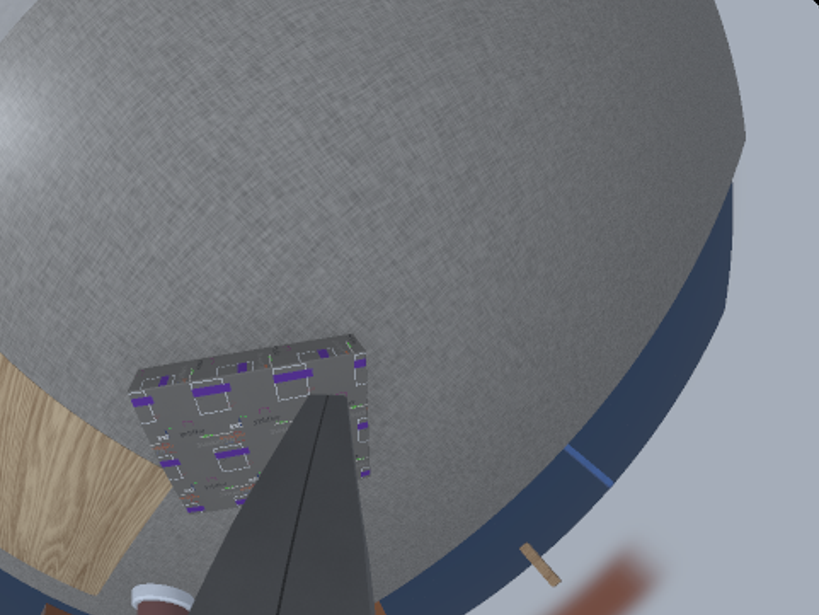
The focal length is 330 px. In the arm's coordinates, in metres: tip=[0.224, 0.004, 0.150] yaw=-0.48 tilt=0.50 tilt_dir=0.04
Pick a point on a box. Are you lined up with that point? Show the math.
Box: at (242, 413)
Going straight down, the gripper lands at: (296, 324)
Error right in the image ~ -0.047 m
Error up in the image ~ -0.041 m
Image right, in the arm's axes = (cos(yaw), sin(yaw)) = (cos(-0.48), sin(-0.48)) = (0.887, -0.462)
Image up, in the arm's axes = (-sin(yaw), cos(yaw)) = (0.462, 0.887)
Move = error right * image right + error up * image up = -0.047 * (0.887, -0.462) + (-0.041) * (0.462, 0.887) = (-0.061, -0.015) m
New position = tip + move = (0.224, 0.004) + (-0.061, -0.015) = (0.163, -0.011) m
Length of the move = sqrt((-0.061)**2 + (-0.015)**2) = 0.063 m
Lined up (within 0.02 m)? 0.063 >= 0.02, so no
